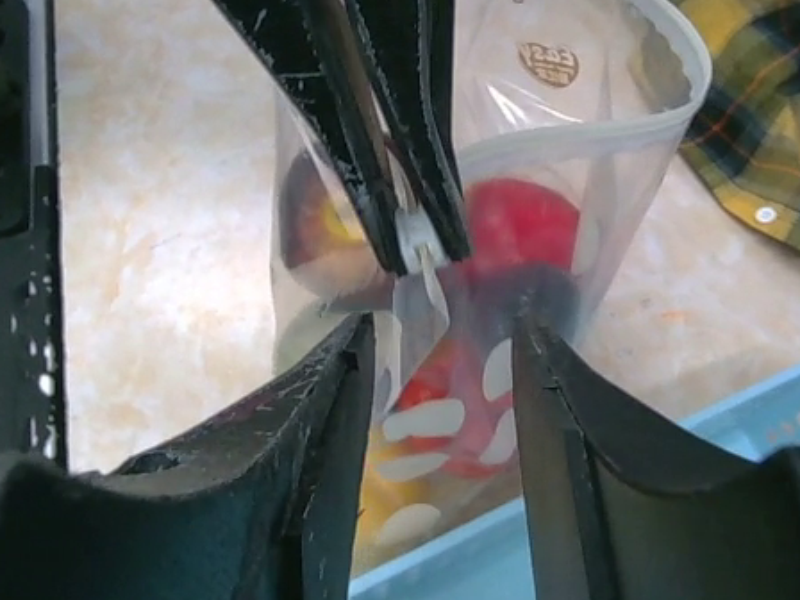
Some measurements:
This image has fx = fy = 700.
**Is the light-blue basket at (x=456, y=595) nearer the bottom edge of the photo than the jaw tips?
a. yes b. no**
a. yes

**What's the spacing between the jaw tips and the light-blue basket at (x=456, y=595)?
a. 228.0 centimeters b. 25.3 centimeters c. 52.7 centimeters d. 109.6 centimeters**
b. 25.3 centimeters

